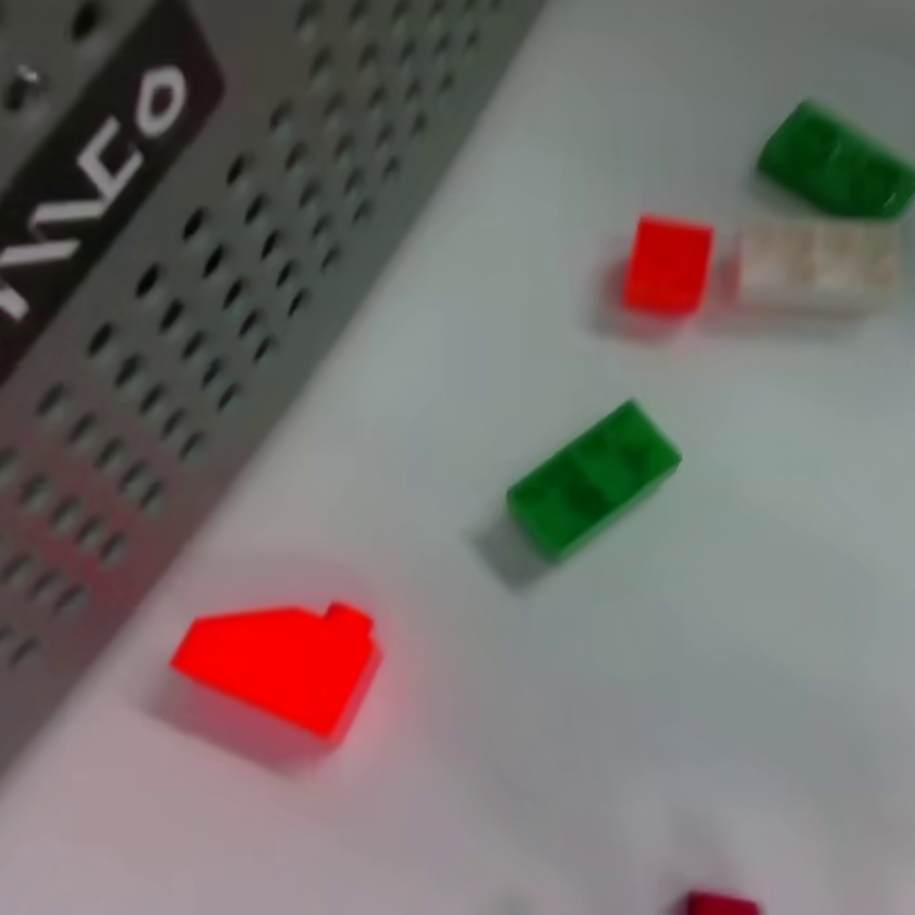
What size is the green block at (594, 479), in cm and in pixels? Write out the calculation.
Physical span ~ 3.2 cm
Opposite edges: (526, 531), (658, 432)
Span in pixels = sqrt((658 - 526)**2 + (531 - 432)**2) = 165 px
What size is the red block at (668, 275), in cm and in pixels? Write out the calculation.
Physical span ~ 1.9 cm
Opposite edges: (661, 313), (678, 221)
Span in pixels = sqrt((678 - 661)**2 + (313 - 221)**2) = 94 px
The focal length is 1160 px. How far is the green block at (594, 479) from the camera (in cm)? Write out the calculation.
Distance = focal length * physical span / span in pixels = 1160 * 3.2 / 165 = 22.5 cm
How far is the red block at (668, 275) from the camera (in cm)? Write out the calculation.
Distance = focal length * physical span / span in pixels = 1160 * 1.9 / 94 = 23.4 cm
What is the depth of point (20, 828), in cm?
21.2
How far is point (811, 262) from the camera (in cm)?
23.7
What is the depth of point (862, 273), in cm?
23.6
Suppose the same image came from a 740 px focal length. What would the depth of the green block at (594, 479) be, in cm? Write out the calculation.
Distance = focal length * physical span / span in pixels = 740 * 3.2 / 165 = 14.4 cm
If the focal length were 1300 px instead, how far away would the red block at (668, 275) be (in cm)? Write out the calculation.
Distance = focal length * physical span / span in pixels = 1300 * 1.9 / 94 = 26.3 cm
